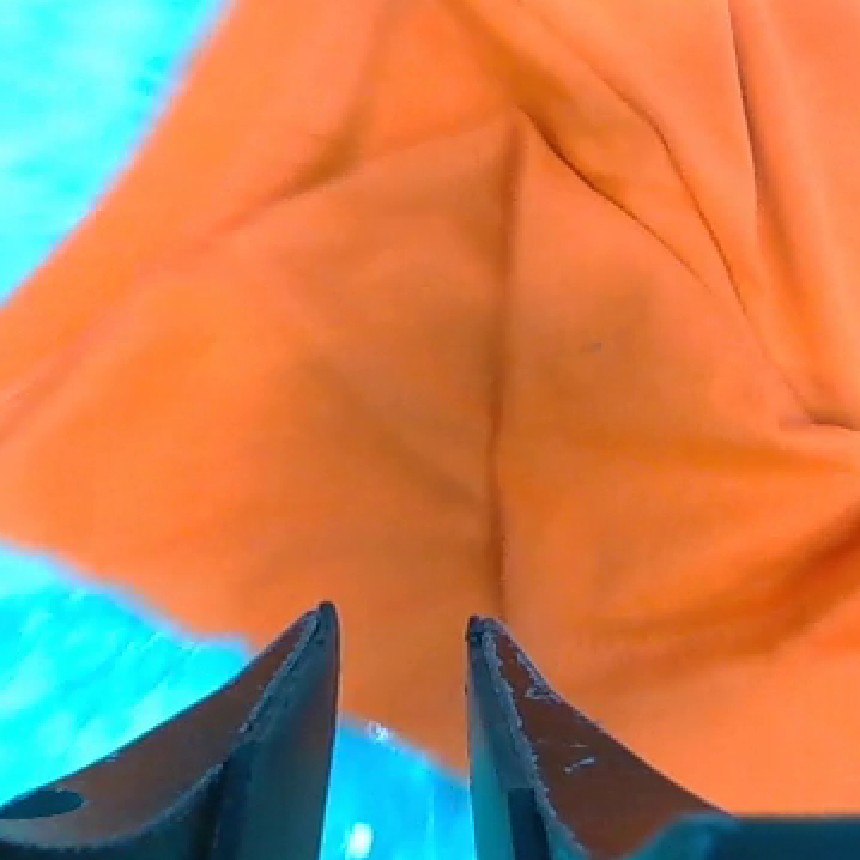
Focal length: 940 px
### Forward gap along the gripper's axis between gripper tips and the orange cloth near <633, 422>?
6.9 cm.

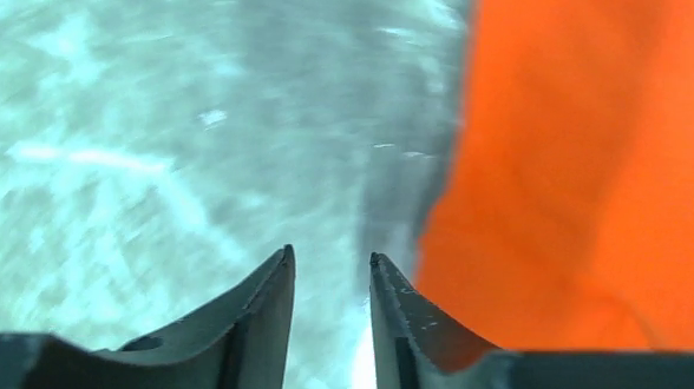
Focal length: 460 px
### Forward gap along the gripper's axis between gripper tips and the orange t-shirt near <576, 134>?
6.3 cm.

